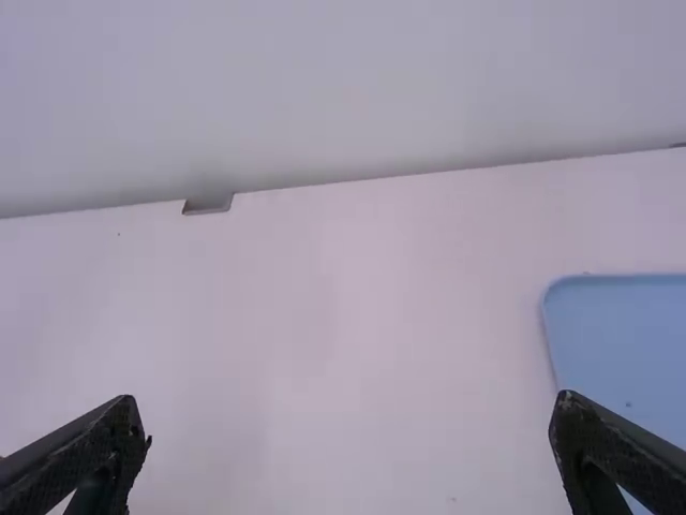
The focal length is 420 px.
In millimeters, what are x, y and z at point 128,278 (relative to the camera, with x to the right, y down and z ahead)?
(-246, 18, 476)

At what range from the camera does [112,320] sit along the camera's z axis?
0.442 m

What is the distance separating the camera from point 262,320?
412mm

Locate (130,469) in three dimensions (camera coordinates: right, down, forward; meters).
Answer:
(-0.046, 0.045, 0.090)

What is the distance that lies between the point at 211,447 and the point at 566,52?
0.495 m

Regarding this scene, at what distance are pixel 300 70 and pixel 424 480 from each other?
396mm

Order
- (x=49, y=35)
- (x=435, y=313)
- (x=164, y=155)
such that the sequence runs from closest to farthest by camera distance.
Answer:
1. (x=435, y=313)
2. (x=49, y=35)
3. (x=164, y=155)

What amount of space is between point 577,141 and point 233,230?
1.380 feet

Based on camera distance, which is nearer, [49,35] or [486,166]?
[49,35]

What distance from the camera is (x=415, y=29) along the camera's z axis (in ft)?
1.321

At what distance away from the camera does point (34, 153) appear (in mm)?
525

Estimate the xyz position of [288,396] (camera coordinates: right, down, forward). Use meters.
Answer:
(-0.048, 0.115, 0.360)

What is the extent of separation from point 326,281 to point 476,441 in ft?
0.657

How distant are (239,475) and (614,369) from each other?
30.6 cm

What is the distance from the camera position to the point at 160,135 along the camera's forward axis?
50.2cm

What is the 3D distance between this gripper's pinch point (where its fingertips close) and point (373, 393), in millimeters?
267

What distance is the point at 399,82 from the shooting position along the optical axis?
44.5cm

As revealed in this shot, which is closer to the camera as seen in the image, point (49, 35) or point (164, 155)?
point (49, 35)

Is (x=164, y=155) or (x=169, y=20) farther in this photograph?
(x=164, y=155)

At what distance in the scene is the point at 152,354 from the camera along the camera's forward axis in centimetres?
40.7

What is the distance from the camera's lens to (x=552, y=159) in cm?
51.4

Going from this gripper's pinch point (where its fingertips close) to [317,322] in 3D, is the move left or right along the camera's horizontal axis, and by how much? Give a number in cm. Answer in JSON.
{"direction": "left", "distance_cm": 2.6}

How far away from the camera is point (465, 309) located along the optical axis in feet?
1.262

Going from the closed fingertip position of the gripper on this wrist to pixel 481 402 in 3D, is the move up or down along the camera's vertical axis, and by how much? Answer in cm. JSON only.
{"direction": "down", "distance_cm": 7.6}

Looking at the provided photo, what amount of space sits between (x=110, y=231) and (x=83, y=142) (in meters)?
0.112

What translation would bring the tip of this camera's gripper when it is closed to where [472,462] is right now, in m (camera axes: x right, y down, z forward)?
(0.093, 0.112, 0.212)

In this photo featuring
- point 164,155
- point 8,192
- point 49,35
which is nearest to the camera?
point 49,35
